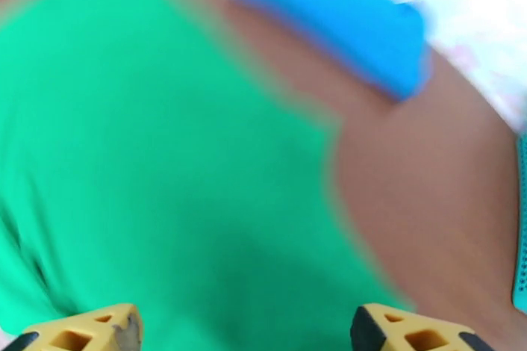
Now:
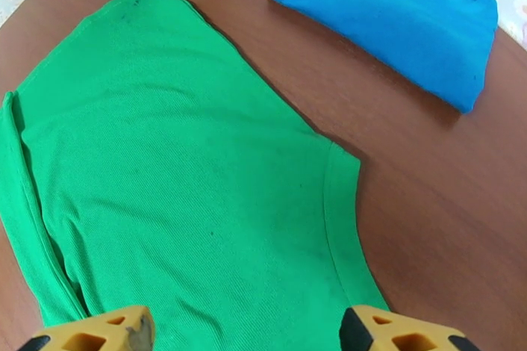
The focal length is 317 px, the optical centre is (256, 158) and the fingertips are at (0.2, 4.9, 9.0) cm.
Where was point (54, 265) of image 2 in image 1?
[6, 237]
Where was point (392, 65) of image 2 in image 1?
[343, 59]
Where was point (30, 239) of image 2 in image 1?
out of view
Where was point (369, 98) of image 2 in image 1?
[321, 85]
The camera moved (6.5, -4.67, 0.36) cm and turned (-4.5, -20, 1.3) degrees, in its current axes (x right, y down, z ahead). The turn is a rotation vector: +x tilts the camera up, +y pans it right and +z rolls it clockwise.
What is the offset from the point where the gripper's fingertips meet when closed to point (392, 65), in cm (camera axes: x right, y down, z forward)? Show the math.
Same point in image 1: (343, 59)
Lens distortion: too large to triangulate
Depth ~ 25.4 cm
Right of the camera ~ 12.2 cm
Down from the camera ~ -8.4 cm
Offset = (right, down, depth) - fingertips = (12.2, -8.4, 25.4) - (0.2, 4.9, 9.0) = (12.0, -13.3, 16.4) cm
Between the fingers? no
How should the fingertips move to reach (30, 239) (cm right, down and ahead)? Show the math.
Same point in image 1: out of view, so can't triangulate
Depth ~ 23.4 cm
Right of the camera ~ -21.8 cm
Down from the camera ~ 7.8 cm
Offset = (right, down, depth) - fingertips = (-21.8, 7.8, 23.4) - (0.2, 4.9, 9.0) = (-22.0, 2.9, 14.4) cm
Between the fingers? no
